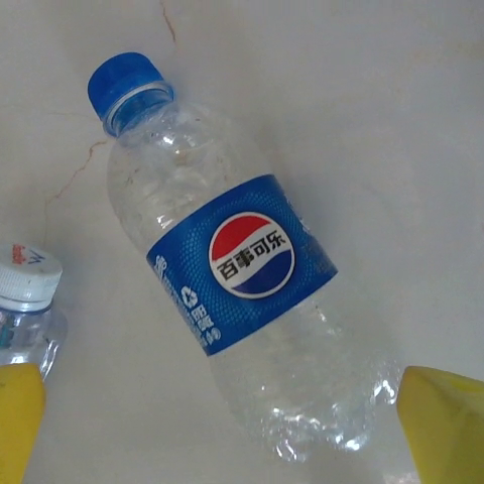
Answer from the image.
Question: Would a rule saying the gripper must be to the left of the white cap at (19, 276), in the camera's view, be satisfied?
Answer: no

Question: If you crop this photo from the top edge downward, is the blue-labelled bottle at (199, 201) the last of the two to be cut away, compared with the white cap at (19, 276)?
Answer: no

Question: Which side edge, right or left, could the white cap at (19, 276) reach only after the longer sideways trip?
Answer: right

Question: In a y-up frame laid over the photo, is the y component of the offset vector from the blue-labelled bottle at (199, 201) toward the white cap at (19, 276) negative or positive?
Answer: negative

